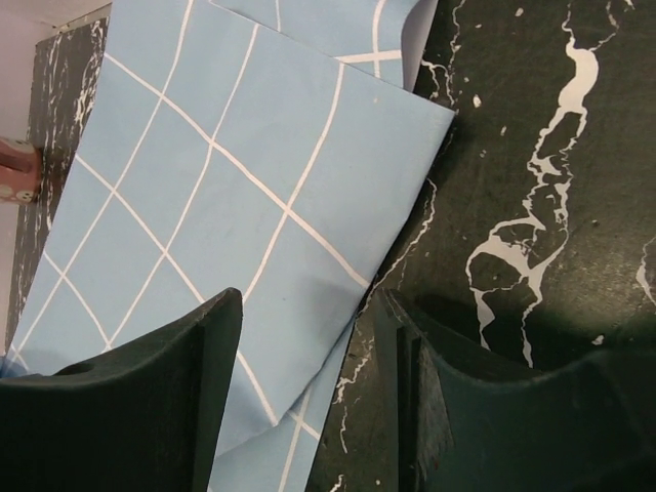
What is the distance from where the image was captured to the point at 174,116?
282 mm

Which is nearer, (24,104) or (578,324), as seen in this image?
(578,324)

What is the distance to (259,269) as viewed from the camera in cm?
21.4

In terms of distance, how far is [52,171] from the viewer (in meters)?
0.49

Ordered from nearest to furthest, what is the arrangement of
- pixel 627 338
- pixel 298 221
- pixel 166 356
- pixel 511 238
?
pixel 166 356
pixel 627 338
pixel 511 238
pixel 298 221

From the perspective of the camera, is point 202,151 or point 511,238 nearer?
point 511,238

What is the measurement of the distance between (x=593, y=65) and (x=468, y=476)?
118mm

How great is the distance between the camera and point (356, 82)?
175 millimetres

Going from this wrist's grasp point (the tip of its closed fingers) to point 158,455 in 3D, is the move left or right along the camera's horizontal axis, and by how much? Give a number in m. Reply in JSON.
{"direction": "left", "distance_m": 0.023}

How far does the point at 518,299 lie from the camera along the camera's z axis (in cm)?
12.8

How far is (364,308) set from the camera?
0.554 ft

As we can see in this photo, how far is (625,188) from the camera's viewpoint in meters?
0.11

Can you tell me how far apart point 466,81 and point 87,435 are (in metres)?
0.15

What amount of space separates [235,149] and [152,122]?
11.1 centimetres

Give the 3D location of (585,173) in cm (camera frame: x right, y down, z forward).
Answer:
(7.5, -2.2, 11.7)

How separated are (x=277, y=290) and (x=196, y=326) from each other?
103mm

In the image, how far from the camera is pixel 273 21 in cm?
21.5

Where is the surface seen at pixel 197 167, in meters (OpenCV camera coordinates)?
(-0.084, -0.053, 0.258)

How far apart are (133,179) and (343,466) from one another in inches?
10.04

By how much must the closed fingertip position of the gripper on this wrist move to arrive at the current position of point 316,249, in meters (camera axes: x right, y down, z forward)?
(0.002, -0.017, 0.038)

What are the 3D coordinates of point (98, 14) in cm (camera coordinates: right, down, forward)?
(-24.1, -24.7, 41.8)

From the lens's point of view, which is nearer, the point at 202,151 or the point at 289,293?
the point at 289,293

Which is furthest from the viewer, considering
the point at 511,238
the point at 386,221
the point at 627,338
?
the point at 386,221

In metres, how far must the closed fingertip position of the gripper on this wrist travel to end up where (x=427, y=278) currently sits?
0.04

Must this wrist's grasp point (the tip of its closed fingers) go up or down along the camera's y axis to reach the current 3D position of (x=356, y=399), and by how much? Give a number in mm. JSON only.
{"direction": "down", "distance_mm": 46}

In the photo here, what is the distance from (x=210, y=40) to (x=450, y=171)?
0.20 metres

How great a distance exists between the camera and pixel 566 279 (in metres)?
0.12
